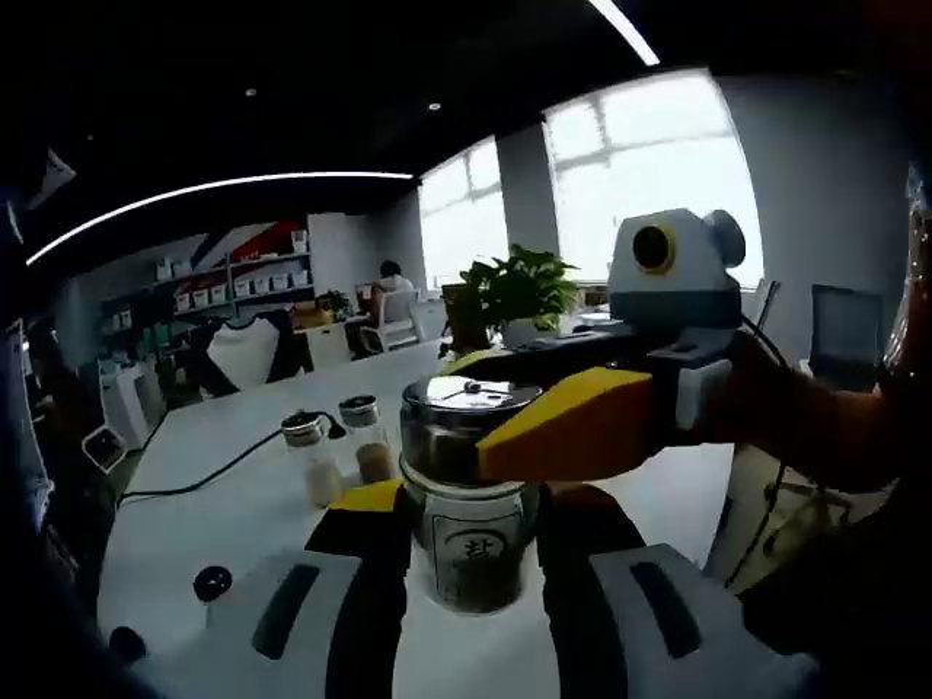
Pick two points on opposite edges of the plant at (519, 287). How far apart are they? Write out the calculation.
Real span ≈ 35.1 cm
Opposite edges: (472, 287), (574, 287)
Span in the image = 574 - 472 = 102 px
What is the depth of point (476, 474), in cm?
7.6
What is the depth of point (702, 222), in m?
0.118
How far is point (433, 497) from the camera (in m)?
0.081
